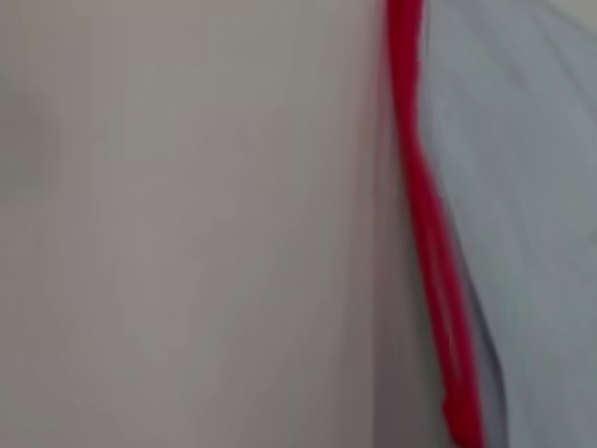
Camera distance of point (228, 221)? Give it in m. No need to be exact. -> Close to 0.23 m.
Estimate, in the real 3D scene, the distance from point (225, 107) to point (228, 221). Give it in m. No need to be exact. -> roughly 0.03 m
distance camera point (225, 107)
Give it in m. No need to be exact. -> Roughly 0.24 m from the viewpoint.
